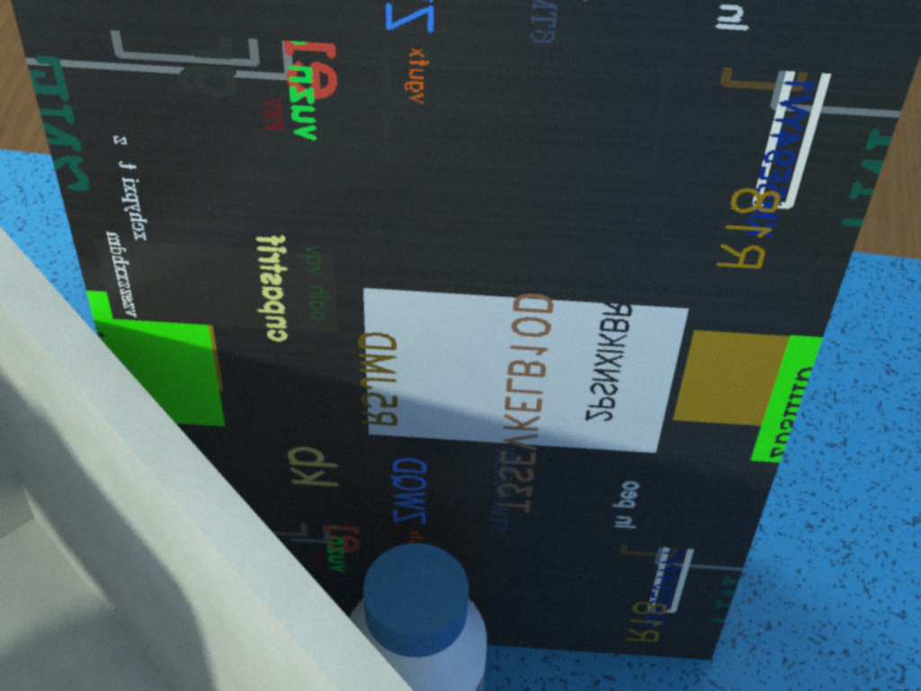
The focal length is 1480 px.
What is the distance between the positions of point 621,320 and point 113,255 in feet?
0.425

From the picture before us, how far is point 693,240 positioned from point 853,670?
0.758 ft

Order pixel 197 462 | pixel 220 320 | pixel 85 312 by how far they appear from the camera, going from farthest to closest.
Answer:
pixel 85 312, pixel 220 320, pixel 197 462

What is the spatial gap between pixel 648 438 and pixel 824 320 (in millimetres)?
67

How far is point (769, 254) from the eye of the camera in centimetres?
35.7

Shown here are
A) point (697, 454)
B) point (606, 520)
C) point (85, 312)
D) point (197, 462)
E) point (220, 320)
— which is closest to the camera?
point (197, 462)

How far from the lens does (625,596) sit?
1.606 ft

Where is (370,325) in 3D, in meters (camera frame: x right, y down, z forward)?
(-0.024, -0.005, 0.387)

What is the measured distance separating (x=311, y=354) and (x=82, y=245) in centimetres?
6.7

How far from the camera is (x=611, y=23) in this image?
0.306 m

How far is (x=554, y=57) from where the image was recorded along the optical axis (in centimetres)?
31.4

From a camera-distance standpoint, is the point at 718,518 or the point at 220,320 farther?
the point at 718,518

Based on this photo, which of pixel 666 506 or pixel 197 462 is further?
pixel 666 506

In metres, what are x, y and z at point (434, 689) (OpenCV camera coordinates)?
(-0.007, 0.100, 0.431)

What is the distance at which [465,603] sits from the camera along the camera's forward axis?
42.0 cm

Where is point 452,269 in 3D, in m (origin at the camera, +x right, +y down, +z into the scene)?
(-0.002, -0.019, 0.369)

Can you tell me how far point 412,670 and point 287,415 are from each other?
82 mm

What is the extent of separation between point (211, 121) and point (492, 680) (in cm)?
25.4

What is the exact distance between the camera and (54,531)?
52.6cm

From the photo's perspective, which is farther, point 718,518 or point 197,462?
point 718,518

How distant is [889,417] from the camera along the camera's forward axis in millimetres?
590

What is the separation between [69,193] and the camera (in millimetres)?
356

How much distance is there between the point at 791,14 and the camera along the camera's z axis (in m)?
0.302
